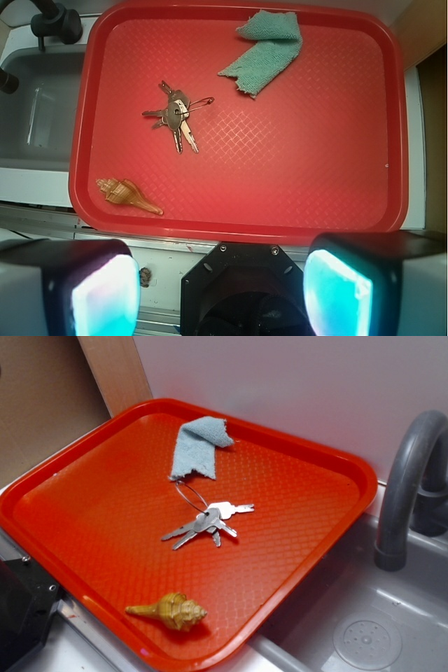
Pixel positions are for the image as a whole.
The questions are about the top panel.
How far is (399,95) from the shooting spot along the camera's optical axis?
268 millimetres

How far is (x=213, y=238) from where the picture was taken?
0.271 metres

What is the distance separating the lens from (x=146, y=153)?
0.290 meters

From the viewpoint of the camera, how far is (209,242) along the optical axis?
0.911ft

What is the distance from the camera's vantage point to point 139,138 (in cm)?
29.3

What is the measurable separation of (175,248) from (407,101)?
35.5 centimetres

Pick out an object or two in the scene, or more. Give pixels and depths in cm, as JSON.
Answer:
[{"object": "keys", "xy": [174, 116], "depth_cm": 28.7}]

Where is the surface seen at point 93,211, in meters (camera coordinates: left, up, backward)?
(0.150, -0.051, -0.286)

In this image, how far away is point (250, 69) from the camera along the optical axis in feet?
0.935

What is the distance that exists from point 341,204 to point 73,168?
335 millimetres

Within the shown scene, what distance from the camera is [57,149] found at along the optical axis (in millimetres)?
303

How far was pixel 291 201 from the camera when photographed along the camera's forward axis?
279mm

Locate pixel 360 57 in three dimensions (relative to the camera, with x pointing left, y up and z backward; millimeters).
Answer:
(-195, 151, -289)

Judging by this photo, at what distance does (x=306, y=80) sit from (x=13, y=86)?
1.350 ft

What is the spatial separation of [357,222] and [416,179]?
99 mm
